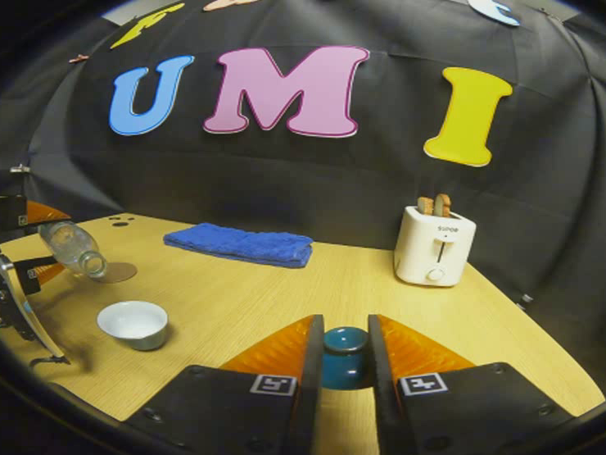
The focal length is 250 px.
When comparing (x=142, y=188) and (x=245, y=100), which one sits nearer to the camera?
(x=245, y=100)

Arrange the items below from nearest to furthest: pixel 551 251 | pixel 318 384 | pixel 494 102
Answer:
1. pixel 318 384
2. pixel 494 102
3. pixel 551 251

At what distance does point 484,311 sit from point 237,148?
640mm

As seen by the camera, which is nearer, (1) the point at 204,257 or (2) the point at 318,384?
(2) the point at 318,384

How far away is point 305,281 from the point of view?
0.415 m

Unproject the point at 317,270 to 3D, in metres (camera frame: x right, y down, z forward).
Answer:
(0.026, 0.091, 0.464)

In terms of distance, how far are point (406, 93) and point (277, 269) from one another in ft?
1.637

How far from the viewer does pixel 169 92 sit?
19.56 inches

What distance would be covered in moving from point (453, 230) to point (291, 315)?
0.293m

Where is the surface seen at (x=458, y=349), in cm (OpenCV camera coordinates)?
(18.4, 17.2, 22.2)

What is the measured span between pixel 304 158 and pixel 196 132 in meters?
0.302

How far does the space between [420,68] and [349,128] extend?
0.810 feet

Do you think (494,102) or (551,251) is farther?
(551,251)

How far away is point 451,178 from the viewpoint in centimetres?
48.3

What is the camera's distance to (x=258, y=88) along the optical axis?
0.476 m

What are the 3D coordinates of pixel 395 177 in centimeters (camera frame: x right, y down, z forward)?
(20.1, -12.8, 51.6)

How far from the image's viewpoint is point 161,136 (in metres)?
0.566

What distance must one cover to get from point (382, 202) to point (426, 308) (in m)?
0.302

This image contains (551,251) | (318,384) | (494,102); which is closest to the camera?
(318,384)

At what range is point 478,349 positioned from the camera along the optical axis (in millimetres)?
213

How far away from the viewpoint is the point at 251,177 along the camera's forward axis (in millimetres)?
581

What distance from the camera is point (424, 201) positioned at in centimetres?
44.6

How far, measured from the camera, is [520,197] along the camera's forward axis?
17.25 inches
